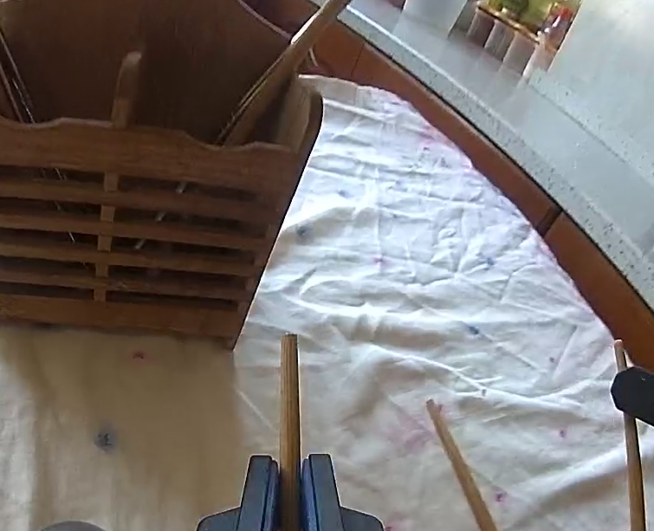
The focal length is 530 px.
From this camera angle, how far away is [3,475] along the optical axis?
175 mm

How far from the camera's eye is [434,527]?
231mm

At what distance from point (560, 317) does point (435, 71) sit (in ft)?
1.43

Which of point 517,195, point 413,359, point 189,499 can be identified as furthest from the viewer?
point 517,195

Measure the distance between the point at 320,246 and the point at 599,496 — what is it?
0.25 metres

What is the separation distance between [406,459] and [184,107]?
0.20 m

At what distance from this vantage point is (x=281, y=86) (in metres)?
0.23

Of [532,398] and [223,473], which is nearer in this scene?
[223,473]

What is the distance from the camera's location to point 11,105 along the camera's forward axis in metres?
0.18

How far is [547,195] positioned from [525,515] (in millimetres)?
417

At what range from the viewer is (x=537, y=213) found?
594 millimetres

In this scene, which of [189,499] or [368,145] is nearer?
[189,499]

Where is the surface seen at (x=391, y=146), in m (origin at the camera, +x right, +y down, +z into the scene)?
(0.068, -0.124, 0.548)

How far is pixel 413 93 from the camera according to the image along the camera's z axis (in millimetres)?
755

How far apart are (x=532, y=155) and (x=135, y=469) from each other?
0.54 meters

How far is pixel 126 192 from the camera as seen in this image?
0.652 feet

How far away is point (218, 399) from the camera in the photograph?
0.25 metres

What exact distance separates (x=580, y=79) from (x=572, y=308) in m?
0.62

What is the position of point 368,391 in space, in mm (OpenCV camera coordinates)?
(23, 68, 284)

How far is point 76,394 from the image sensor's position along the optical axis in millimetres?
218

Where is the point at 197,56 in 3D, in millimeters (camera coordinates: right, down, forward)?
(-57, -97, 227)

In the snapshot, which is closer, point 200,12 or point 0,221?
point 0,221

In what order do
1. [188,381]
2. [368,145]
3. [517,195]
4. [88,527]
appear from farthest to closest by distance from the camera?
1. [517,195]
2. [368,145]
3. [188,381]
4. [88,527]
